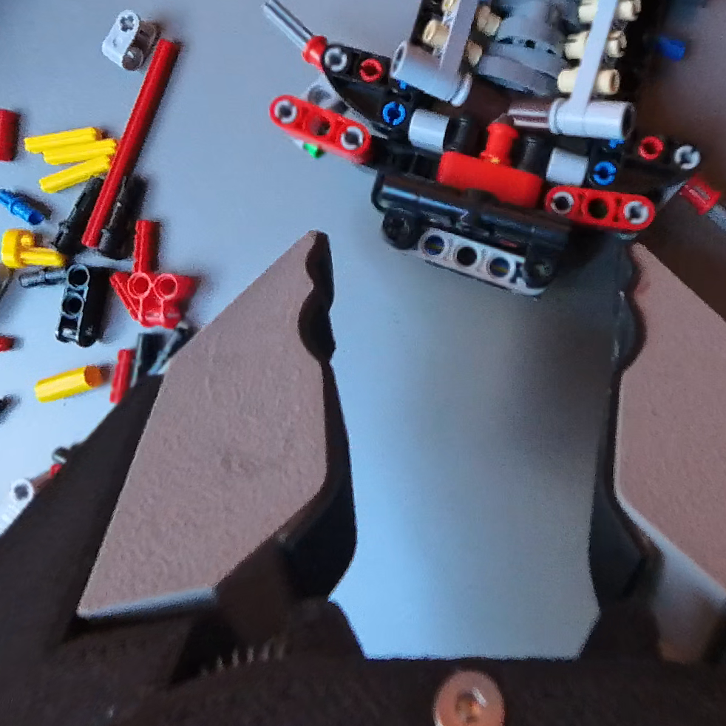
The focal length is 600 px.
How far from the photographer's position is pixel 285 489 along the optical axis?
0.079 m

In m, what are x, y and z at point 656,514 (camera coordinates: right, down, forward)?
(0.035, 0.018, 0.067)

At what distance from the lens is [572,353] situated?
148 millimetres

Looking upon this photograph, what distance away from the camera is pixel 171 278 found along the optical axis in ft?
0.581

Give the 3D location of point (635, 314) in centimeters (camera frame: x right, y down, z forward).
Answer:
(4.8, -0.8, 9.6)

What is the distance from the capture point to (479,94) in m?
0.122

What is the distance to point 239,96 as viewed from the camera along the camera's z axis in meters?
0.173

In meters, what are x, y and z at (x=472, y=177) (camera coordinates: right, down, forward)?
(0.025, -0.041, 0.124)

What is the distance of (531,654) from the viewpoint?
0.518ft

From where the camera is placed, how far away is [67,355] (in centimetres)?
19.7

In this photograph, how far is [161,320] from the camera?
178 mm

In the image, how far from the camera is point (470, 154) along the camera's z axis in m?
0.125
